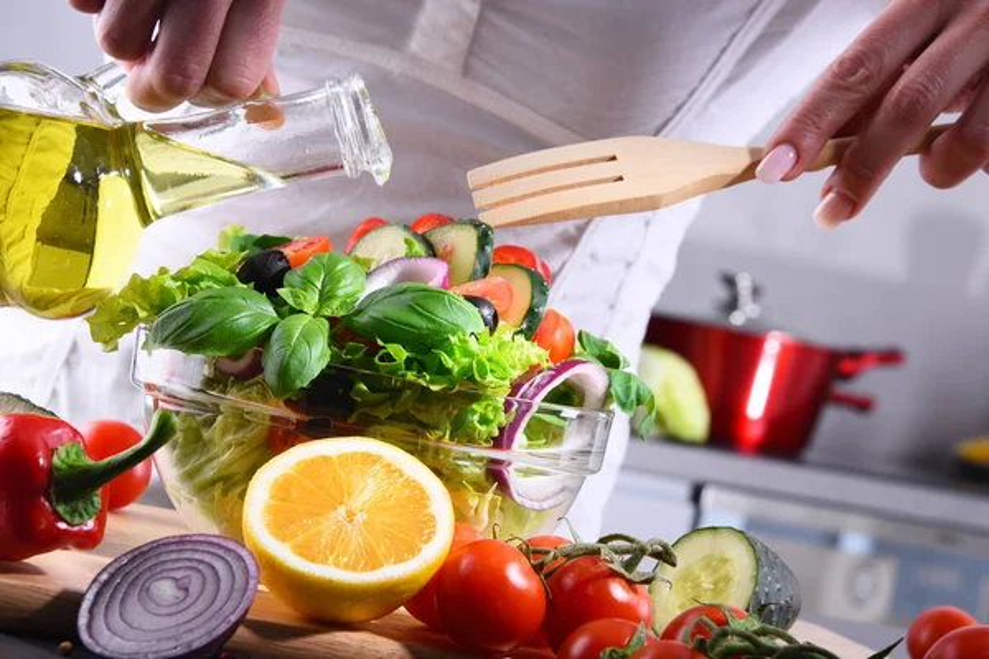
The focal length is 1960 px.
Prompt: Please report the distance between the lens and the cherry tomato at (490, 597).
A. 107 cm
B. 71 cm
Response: B.

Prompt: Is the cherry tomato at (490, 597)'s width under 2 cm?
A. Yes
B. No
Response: B.

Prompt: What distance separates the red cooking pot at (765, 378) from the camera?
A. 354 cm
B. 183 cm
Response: B.

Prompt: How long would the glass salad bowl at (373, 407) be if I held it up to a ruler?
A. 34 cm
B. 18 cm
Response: B.

